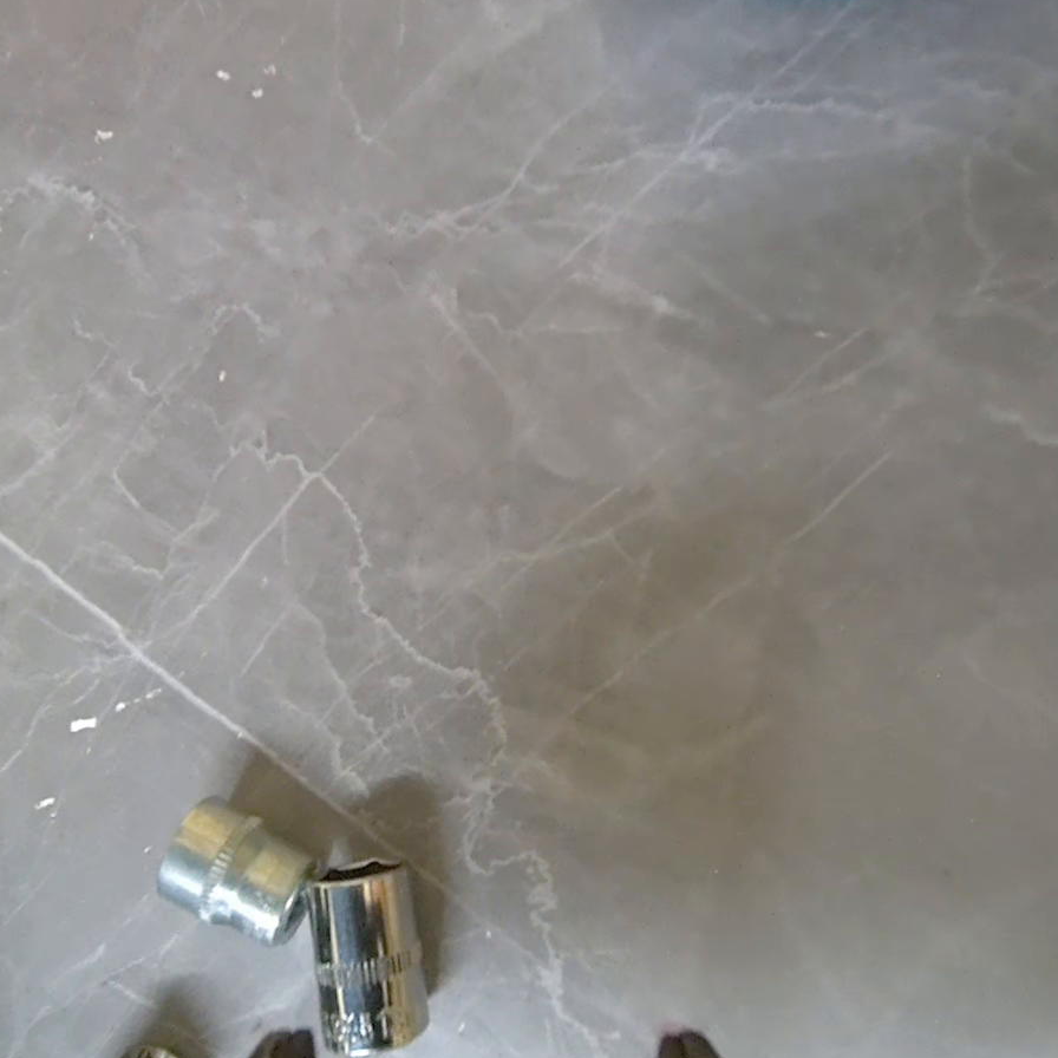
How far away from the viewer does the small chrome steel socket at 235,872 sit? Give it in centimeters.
13.4 centimeters
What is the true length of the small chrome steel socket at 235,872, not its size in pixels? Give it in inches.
1.0 inches
